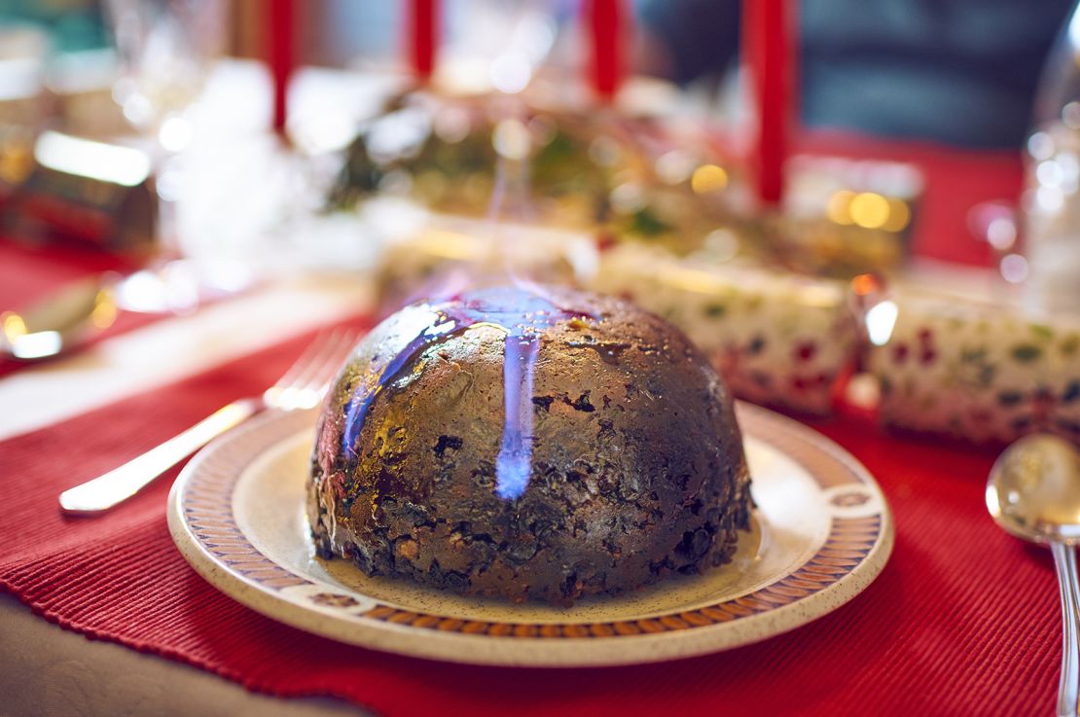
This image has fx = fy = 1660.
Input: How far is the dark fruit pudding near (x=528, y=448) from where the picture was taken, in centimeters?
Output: About 47.9 cm
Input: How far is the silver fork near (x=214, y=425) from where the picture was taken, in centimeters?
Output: About 61.3 cm
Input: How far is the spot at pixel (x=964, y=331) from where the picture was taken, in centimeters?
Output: About 63.8 cm
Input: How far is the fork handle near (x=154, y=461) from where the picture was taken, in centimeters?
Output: About 58.1 cm
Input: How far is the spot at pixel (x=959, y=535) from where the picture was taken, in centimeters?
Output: About 56.8 cm
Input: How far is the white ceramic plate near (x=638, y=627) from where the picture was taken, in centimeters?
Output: About 45.1 cm
